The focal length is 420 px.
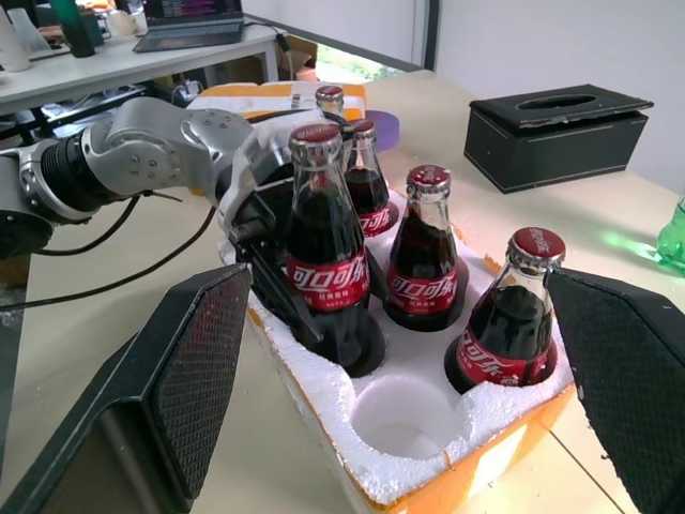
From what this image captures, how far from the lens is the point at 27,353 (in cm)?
41.3

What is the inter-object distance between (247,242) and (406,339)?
13.3 centimetres

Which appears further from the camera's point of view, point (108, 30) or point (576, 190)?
point (108, 30)

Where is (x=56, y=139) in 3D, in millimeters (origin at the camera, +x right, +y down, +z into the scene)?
(-213, -88, 317)

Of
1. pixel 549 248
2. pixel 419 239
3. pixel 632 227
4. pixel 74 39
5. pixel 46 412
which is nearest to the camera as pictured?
pixel 549 248

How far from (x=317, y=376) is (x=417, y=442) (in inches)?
2.83

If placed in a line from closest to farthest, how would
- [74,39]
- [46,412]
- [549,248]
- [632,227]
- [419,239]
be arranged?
[549,248]
[419,239]
[46,412]
[632,227]
[74,39]

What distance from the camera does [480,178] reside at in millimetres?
613

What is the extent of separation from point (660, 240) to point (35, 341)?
657 millimetres

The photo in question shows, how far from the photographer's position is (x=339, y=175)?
0.778ft

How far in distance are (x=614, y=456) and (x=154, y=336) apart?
0.268 ft

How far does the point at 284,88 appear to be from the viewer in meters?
0.65

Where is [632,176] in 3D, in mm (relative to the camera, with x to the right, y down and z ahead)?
(420, -114, 594)

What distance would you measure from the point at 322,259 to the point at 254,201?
6.2 centimetres

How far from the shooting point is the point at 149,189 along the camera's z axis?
0.31 m

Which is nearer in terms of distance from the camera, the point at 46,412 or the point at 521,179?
the point at 46,412

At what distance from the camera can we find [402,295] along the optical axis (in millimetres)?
298

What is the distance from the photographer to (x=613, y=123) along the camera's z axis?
0.55 meters

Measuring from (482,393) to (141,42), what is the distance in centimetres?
155.8

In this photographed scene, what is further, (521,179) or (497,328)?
(521,179)

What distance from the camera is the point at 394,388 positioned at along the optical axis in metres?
0.28

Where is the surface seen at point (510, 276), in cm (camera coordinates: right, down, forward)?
(9.1, 1.1, 22.2)

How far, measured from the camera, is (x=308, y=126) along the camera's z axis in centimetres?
23.5
